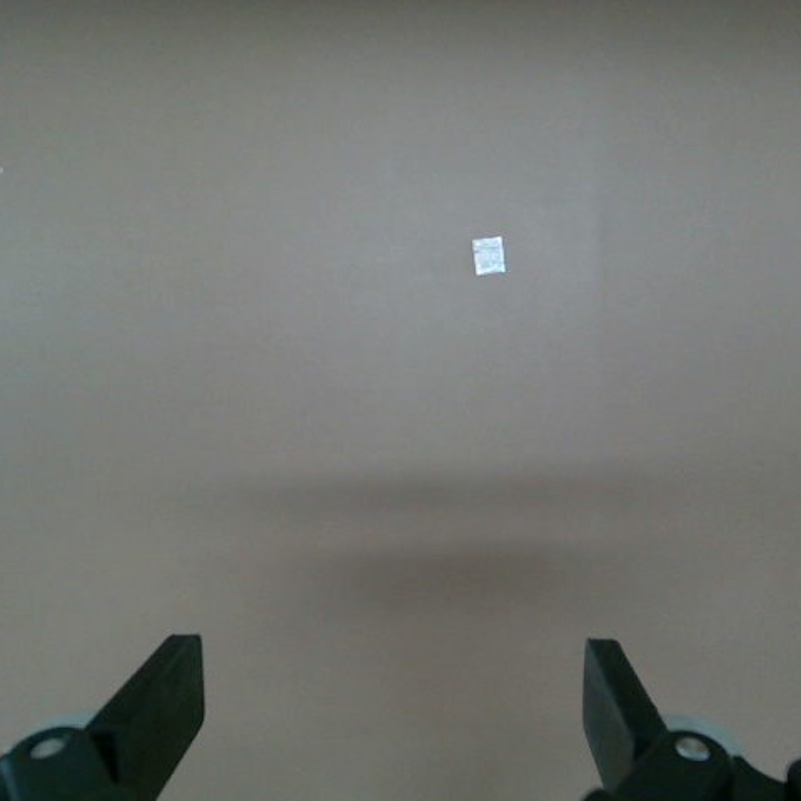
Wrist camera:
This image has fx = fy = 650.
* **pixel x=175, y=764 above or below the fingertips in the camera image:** below
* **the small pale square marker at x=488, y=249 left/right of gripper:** right
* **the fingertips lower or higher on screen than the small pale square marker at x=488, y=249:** lower
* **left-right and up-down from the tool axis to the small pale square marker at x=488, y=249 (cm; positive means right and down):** 5.3, -16.1
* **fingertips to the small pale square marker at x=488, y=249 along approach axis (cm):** 39.1
